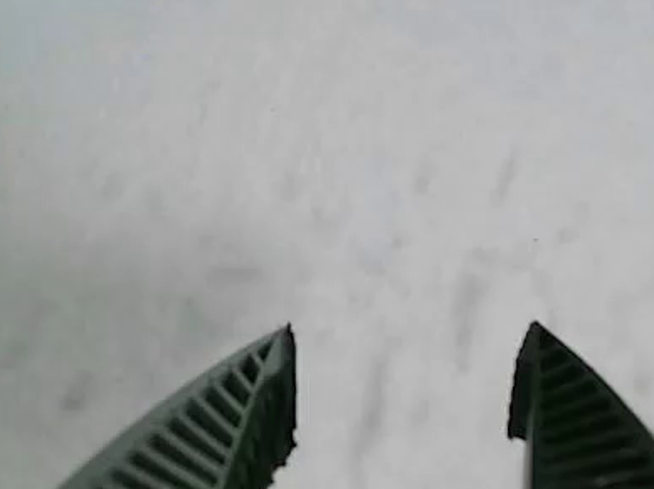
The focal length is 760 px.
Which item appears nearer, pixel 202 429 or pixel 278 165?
pixel 202 429

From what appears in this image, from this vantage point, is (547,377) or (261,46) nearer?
(547,377)

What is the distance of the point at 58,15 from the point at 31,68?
0.017 metres

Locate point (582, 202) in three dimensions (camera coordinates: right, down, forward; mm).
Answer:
(68, -11, 203)

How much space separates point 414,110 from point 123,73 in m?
0.080

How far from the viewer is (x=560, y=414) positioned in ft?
0.340

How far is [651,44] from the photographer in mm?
216

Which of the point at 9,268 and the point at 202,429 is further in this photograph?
the point at 9,268

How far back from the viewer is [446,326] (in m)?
0.193

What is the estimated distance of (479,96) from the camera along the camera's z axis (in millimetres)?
210

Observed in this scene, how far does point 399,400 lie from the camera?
0.187 m

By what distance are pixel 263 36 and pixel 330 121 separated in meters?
0.032

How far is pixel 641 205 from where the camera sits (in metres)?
0.204

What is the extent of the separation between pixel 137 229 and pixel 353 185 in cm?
5.7

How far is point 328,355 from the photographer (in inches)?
7.44

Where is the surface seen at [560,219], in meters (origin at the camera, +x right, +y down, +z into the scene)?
(0.061, -0.007, 0.202)

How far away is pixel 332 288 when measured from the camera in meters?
0.194

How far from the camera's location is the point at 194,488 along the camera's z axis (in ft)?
0.299

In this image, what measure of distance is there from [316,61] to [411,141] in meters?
0.035

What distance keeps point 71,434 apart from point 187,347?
3.2cm

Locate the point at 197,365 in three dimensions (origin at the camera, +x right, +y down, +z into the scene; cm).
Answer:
(-3.1, 2.9, 18.6)
